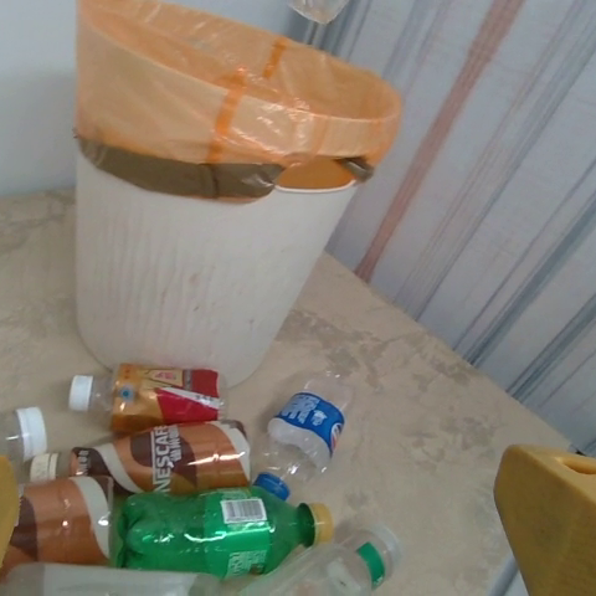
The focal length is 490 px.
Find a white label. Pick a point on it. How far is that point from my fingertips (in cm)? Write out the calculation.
Where the fingertips would meet: pixel (251, 471), depth ~ 9.4 cm
White label: pixel (247, 509), depth ~ 34.2 cm
Forward = object depth - fingertip depth = 34.2 - 9.4 = 24.8 cm
Right of the fingertips ~ 0.0 cm
Down from the fingertips ~ 11.8 cm
Distance = sqrt(forward**2 + right**2 + down**2) = sqrt(24.8**2 + 0.0**2 + 11.8**2) = 27.5 cm
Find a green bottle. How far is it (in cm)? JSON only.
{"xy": [229, 533], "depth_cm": 32.7}
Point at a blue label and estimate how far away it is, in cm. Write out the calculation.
Location: (308, 412)
Edges: (289, 401), (340, 435)
Span in the image = sqrt((340 - 289)**2 + (435 - 401)**2) = 61 px
Real span ~ 5.6 cm
Depth = focal length * real span / span in the image = 490 * 5.6 / 61 = 45.0 cm
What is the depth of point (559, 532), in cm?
7.4
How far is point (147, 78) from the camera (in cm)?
29.5
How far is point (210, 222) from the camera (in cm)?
34.5
